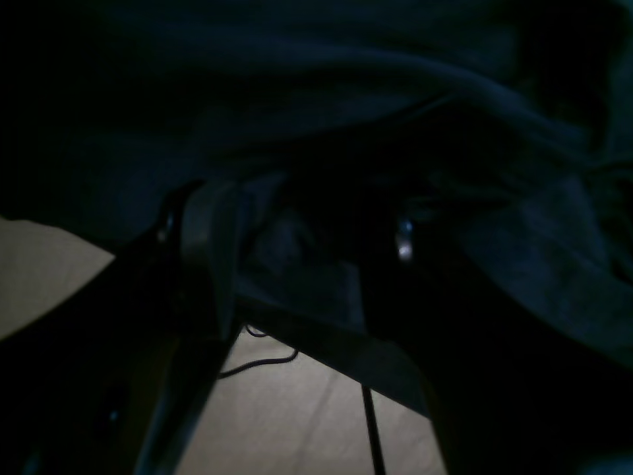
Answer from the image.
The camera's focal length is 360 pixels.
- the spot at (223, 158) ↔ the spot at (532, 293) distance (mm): 155
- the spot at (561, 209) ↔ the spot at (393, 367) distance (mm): 115
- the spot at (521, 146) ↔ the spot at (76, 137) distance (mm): 209
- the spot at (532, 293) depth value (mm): 174
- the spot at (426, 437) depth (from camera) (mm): 1092
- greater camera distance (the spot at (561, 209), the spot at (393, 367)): spot at (393, 367)
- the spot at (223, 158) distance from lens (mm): 164
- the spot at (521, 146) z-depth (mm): 159
